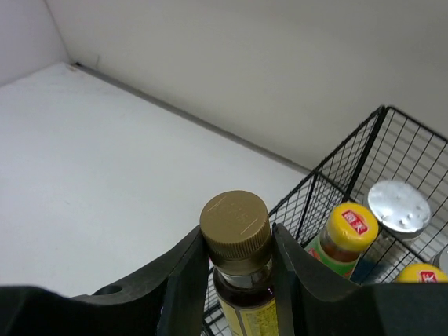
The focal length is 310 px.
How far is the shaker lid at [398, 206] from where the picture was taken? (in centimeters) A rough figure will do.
27 centimeters
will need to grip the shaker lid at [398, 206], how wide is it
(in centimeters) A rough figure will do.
6 centimeters
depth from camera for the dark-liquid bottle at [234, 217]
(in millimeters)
130 millimeters
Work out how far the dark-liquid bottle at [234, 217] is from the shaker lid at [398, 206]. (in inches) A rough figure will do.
8 inches
